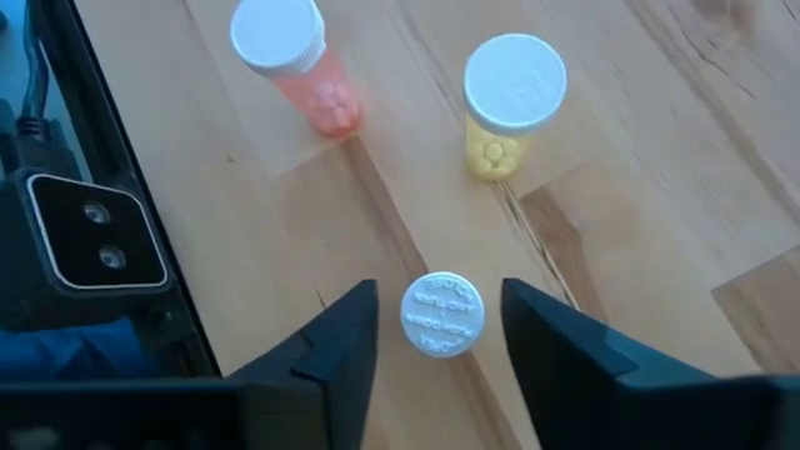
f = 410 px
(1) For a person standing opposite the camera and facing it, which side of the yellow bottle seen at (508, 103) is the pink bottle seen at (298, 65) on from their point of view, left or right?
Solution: right
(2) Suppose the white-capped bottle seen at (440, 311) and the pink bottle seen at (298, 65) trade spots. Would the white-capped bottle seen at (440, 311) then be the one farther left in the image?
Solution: yes
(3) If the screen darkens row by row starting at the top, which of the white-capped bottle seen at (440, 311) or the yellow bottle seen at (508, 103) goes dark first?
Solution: the yellow bottle
